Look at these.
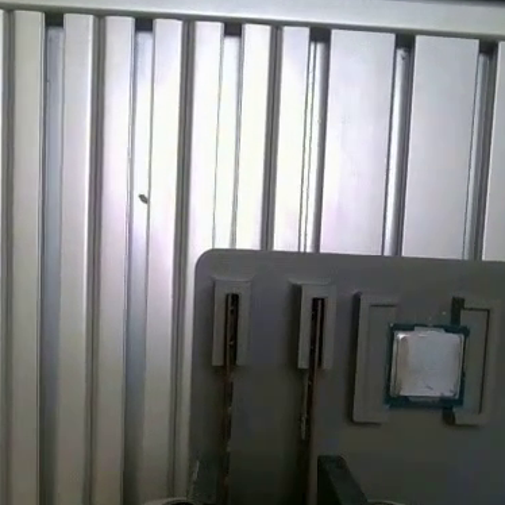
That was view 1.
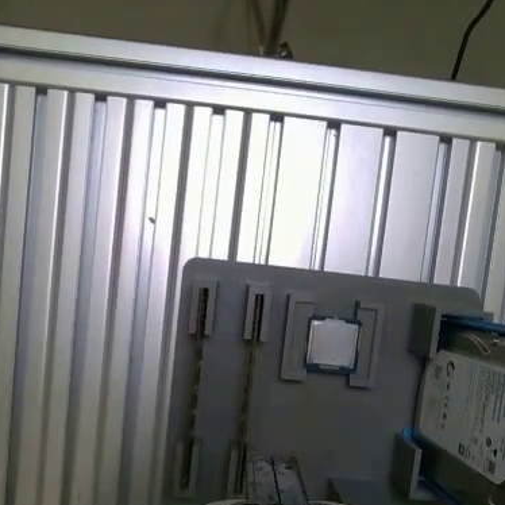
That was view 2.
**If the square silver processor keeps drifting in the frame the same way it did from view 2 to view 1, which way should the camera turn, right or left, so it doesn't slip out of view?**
Right

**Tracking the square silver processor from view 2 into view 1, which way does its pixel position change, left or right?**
Right

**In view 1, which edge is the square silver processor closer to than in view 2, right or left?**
Right

